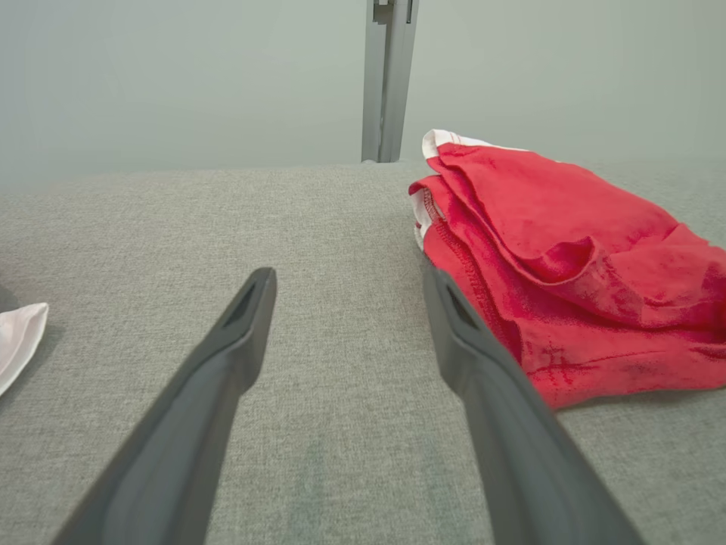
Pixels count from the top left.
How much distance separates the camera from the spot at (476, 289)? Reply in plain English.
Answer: In this image, the depth of the spot at (476, 289) is roughly 17.6 centimeters.
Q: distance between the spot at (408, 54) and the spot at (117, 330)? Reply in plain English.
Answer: A straight line from the spot at (408, 54) to the spot at (117, 330) would be 58.3 centimeters long.
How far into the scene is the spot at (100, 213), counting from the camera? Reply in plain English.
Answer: Relative to the camera, the spot at (100, 213) sits at a depth of 27.9 centimeters.
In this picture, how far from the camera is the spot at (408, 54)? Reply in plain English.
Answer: The estimated depth of the spot at (408, 54) from the camera is 58.2 centimeters.
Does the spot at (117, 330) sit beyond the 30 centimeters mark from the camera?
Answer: no
